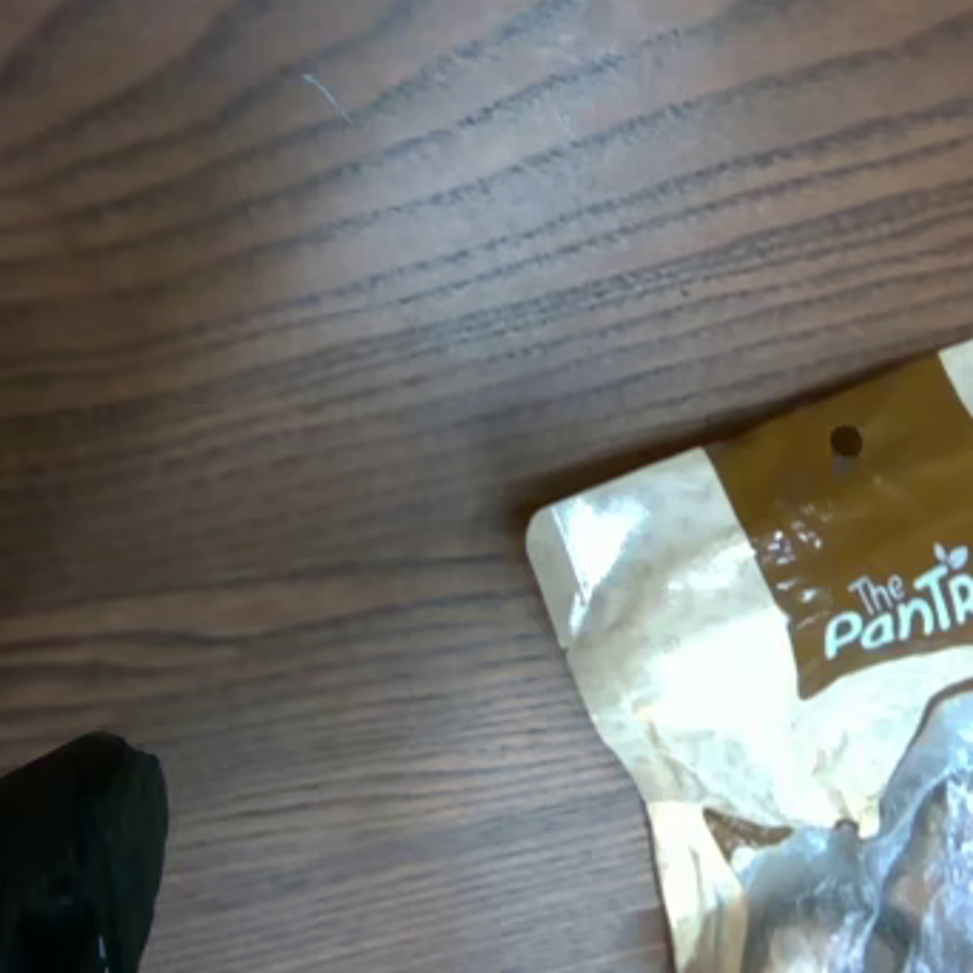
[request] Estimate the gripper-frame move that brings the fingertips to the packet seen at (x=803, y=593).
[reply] Right by 1.7 inches; down by 1.4 inches; forward by 3.5 inches.
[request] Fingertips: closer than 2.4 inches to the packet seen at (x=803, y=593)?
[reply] No.
